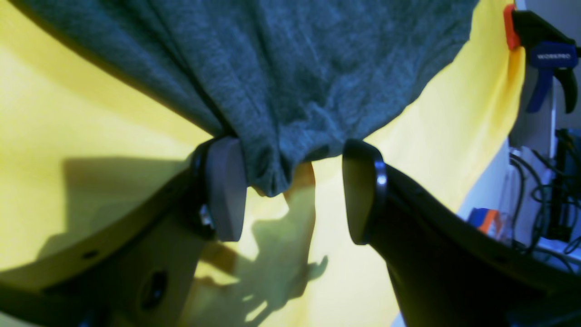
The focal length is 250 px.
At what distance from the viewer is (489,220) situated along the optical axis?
303mm

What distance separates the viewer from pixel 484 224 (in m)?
0.30
